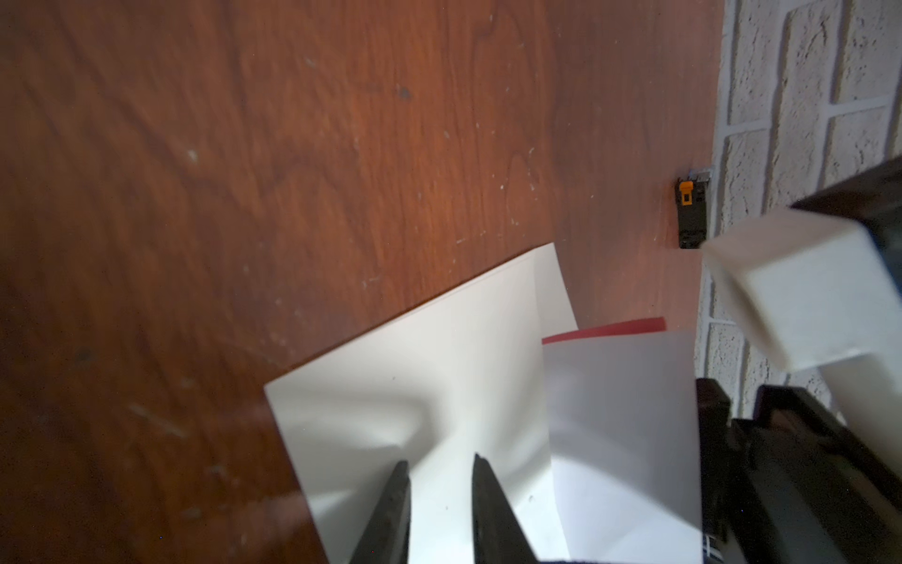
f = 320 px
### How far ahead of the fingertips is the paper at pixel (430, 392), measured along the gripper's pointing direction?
17mm.

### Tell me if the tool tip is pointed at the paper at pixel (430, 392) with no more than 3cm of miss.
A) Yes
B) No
A

